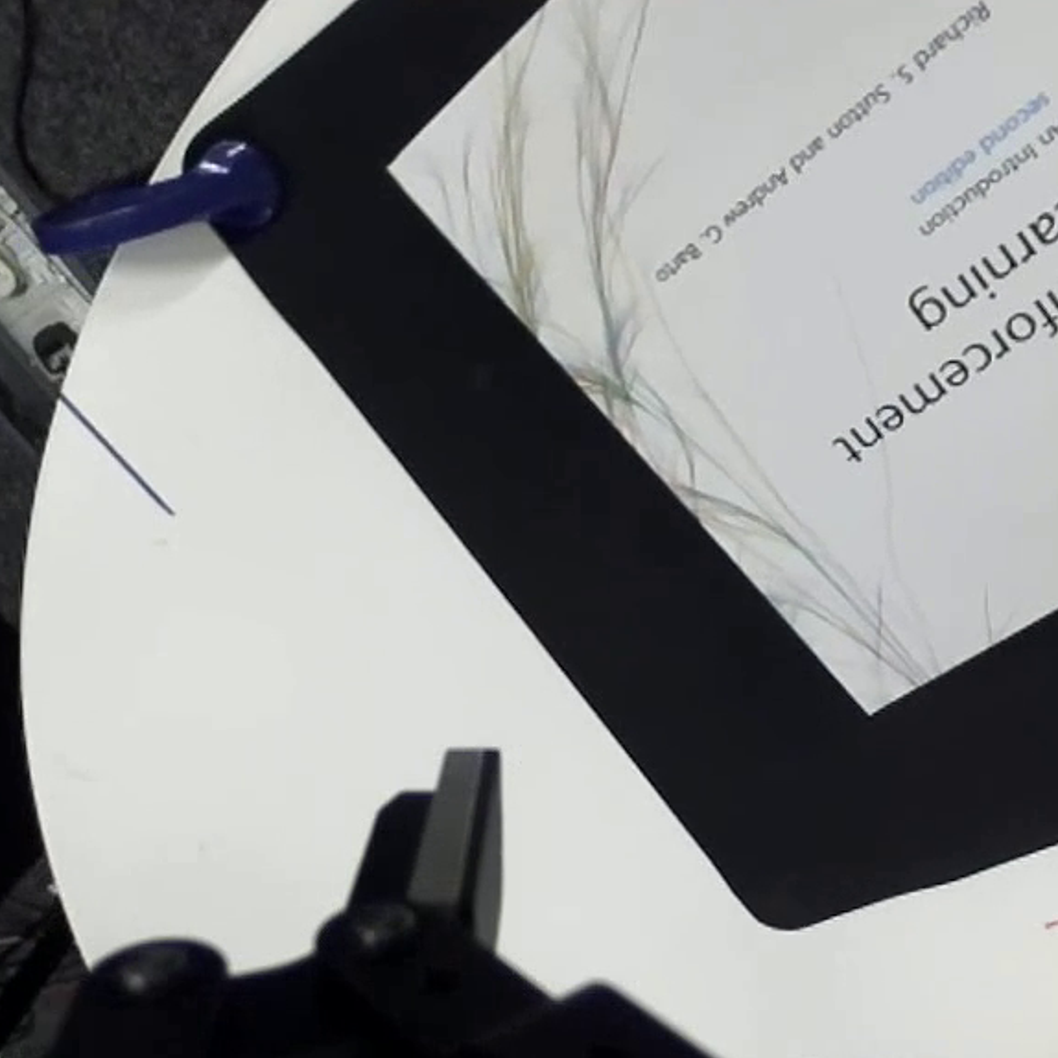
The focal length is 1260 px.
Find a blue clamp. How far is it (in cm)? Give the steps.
Location: (229, 187)
Opposite edges: (64, 202), (278, 181)
Apparent size = sqrt((278 - 64)^2 + (202 - 181)^2) = 215 px
True size ≈ 7.8 cm
Depth = focal length * true size / apparent size = 1260 * 7.8 / 215 = 45.7 cm
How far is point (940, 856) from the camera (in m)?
0.570
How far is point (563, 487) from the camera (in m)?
0.504
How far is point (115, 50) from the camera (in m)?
1.162
